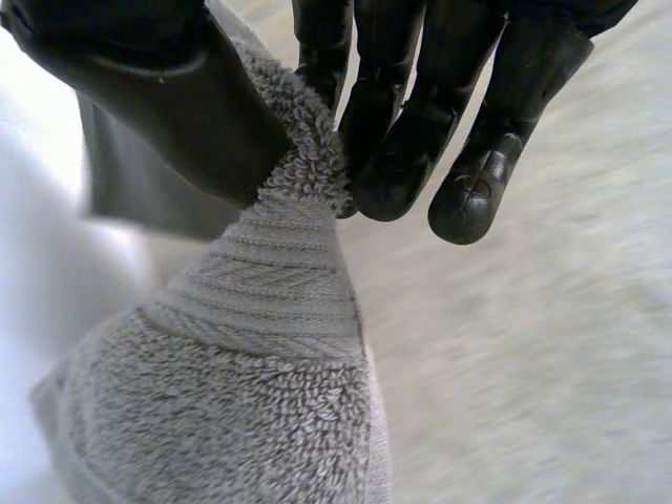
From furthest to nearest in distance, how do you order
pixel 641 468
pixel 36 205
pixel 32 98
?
pixel 32 98 → pixel 36 205 → pixel 641 468

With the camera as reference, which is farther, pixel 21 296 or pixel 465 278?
pixel 465 278

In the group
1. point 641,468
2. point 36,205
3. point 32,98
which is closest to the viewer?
point 641,468

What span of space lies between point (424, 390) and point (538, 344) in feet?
0.47

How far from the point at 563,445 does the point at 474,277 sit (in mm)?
209

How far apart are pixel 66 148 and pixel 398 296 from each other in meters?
0.60

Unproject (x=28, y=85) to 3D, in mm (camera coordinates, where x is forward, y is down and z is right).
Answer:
(677, -270, -502)

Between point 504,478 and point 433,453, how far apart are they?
0.08m

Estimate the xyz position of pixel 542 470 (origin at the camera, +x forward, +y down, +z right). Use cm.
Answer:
(44.8, 24.3, 22.9)

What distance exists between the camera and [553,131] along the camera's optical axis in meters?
0.56

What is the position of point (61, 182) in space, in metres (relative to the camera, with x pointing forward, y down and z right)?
(0.622, -0.101, -0.411)

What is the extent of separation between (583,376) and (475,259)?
0.586 ft

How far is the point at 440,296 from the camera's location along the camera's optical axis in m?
0.53

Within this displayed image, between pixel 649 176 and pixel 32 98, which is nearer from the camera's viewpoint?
pixel 649 176

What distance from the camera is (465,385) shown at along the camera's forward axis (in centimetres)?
49.4

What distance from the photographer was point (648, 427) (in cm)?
43.4

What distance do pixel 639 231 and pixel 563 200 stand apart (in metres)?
0.09

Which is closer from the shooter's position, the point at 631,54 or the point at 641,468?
the point at 641,468

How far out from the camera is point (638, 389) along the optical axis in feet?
1.46

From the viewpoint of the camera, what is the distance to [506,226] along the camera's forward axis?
537mm

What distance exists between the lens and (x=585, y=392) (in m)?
0.46

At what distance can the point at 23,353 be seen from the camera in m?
0.40

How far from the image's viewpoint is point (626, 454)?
43.3 cm
